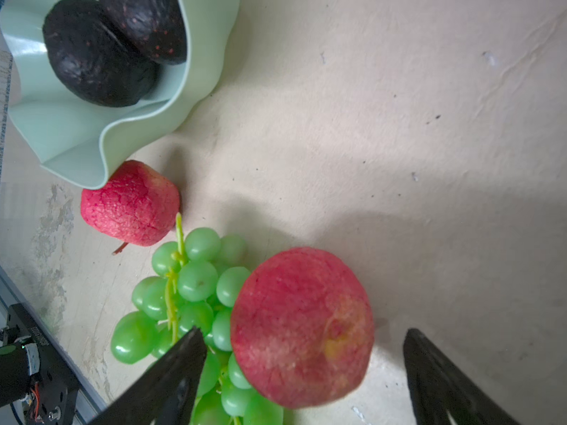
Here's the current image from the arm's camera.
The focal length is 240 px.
**If the arm adds an item to the right end of the row formed by the apple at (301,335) and the avocado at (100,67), which one does it go next to, the apple or the avocado?**
The apple

**Measuring how far the apple is from the avocado, with the tape's end hooked on the avocado, which way does the tape run across the photo: left or right?**
Right

**With focus locked on the apple, does the avocado sit behind the focus or in front of the focus?**
Behind the focus

**If a radar at the camera scanned the scene, which of the avocado or the apple would give the shorter echo delay?**
The apple

